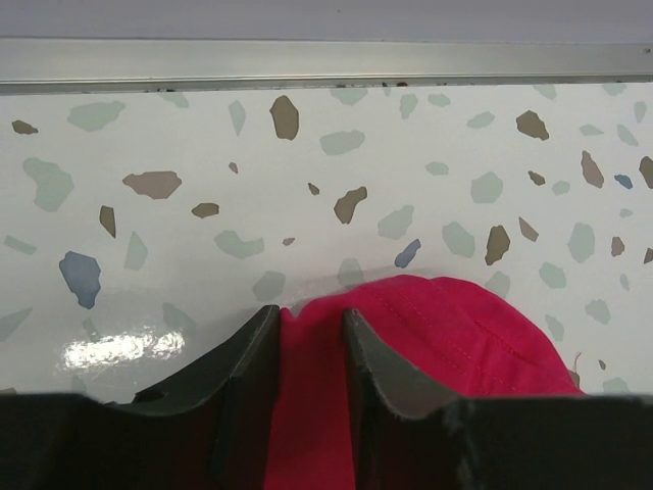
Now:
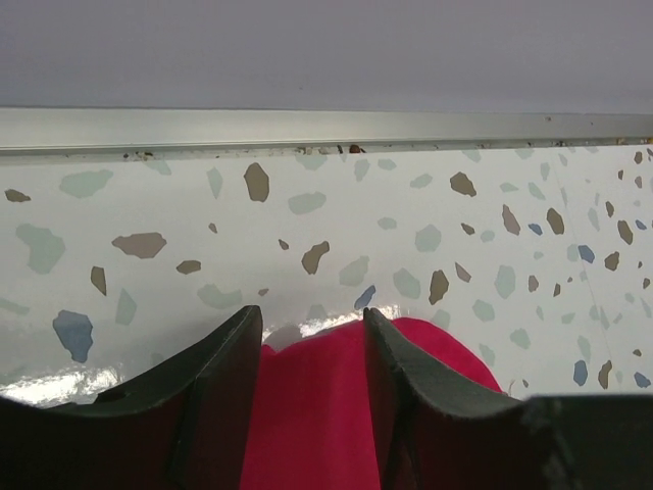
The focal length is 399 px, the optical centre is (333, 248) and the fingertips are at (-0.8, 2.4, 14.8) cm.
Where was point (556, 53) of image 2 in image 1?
out of view
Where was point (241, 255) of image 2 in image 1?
[264, 199]
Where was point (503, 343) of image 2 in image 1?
[576, 315]
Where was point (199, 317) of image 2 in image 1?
[216, 267]
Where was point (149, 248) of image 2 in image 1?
[162, 188]
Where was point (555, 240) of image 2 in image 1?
[649, 195]
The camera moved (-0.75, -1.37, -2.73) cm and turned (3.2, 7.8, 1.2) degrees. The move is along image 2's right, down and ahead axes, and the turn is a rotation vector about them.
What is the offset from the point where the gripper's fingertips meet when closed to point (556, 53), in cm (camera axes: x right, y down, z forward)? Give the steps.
In image 1: out of view, so can't triangulate
Depth by eye ≈ 23.5 cm
Right of the camera ≈ 13.4 cm
Down from the camera ≈ -11.6 cm
From the fingertips = (right, down, depth) - fingertips = (13.4, -11.6, 23.5) - (-0.8, 2.4, 14.8) = (14.2, -14.0, 8.7) cm
Between the fingers? no
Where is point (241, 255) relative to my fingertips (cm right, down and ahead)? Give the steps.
In image 1: (264, 199)
Lens distortion: small
Corrected for the turn = (264, 199) rotated by (-3.2, -7.8, -1.2) degrees = (206, 222)
Shift in x = 206 - 241 = -35 px
Pixels from centre = 206 - 333 = -127 px
Depth = (focal length × move right - pixels from centre × move ahead) / shift = (399 × (-0.75) - (-127) × (-2.73)) / (-35) = (-299.25 - 346.71) / (-35) = -645.96 / (-35) = 18.5 cm
Right of the camera = (x - centre x) × depth / focal length = (241 - 333) × 18.5 / 399 = -4.3 cm
Down from the camera = (y - centre y) × depth / focal length = (255 - 248) × 18.5 / 399 = 0.3 cm
From the fingertips = (right, down, depth) - fingertips = (-4.3, 0.3, 18.5) - (-0.8, 2.4, 14.8) = (-3.5, -2.1, 3.7) cm
Between the fingers? no
